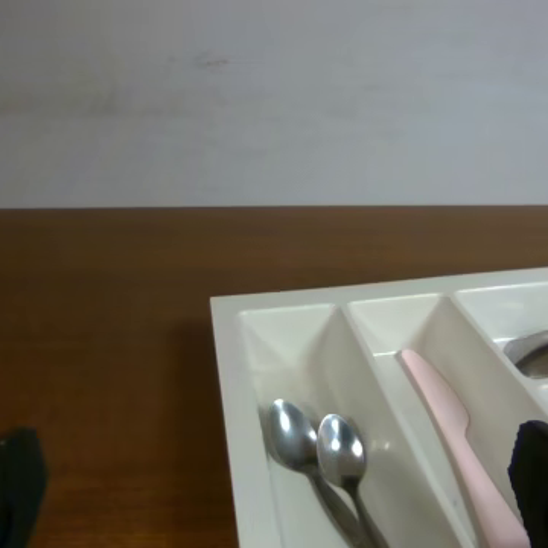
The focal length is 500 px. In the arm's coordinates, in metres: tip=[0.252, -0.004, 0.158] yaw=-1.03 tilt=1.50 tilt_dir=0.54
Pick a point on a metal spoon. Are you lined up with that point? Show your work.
Metal spoon: pixel (338, 442)
Going straight down, the gripper lands: below the image
Offset right in the image ≈ 0.036 m
Offset up in the image ≈ 0.129 m
Image right, in the arm's axes = (cos(yaw), sin(yaw)) = (cos(-1.03), sin(-1.03)) = (0.515, -0.857)
Image up, in the arm's axes = (-sin(yaw), cos(yaw)) = (0.857, 0.515)
Move = offset right × image right + offset up × image up = 0.036 × (0.515, -0.857) + 0.129 × (0.857, 0.515) = (0.129, 0.036) m
Target = tip + move = (0.252, -0.004) + (0.129, 0.036) = (0.381, 0.032) m
Distance to move = √(0.129² + 0.036²) = 0.134 m
Lined up (within 0.02 m)? 0.134 ≥ 0.02, so no
